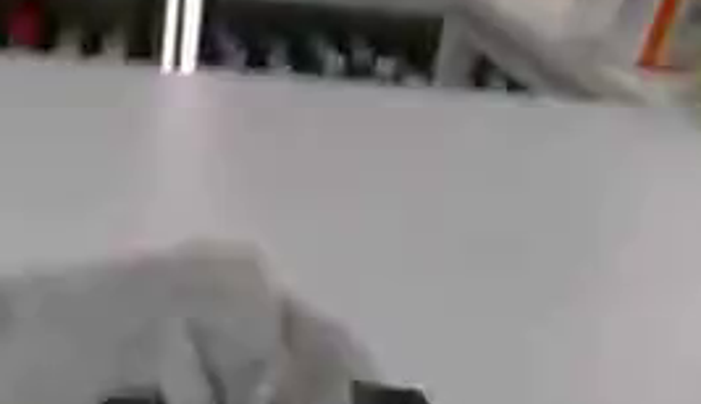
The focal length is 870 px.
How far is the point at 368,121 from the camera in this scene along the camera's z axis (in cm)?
54.0

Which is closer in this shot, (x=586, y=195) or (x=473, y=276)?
(x=473, y=276)

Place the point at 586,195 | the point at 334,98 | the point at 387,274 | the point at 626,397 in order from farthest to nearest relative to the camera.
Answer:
the point at 334,98 → the point at 586,195 → the point at 387,274 → the point at 626,397

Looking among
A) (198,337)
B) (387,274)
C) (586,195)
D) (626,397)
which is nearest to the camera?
(198,337)

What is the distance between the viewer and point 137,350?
0.884ft

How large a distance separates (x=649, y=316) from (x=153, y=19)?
1.03 meters

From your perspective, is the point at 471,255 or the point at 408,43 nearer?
the point at 471,255

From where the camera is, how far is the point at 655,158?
0.57 m

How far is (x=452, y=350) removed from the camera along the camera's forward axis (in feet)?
1.06

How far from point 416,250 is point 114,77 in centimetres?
24.9

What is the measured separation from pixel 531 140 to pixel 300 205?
20.4 centimetres

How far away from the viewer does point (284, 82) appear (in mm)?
585

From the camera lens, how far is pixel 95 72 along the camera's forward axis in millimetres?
541

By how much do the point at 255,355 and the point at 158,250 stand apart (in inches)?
3.63

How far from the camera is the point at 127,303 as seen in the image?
29.0 cm

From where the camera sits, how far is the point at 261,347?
278 mm

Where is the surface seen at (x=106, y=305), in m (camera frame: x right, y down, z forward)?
(-0.083, 0.035, 0.287)

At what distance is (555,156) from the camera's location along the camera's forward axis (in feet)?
1.77

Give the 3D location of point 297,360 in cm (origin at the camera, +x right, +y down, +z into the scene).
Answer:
(-1.8, 5.1, 27.9)

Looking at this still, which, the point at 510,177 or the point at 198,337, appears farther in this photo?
the point at 510,177

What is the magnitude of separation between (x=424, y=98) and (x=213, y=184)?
22.8cm

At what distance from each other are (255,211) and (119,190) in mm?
64

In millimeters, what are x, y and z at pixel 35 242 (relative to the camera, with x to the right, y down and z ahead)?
(-127, 16, 336)
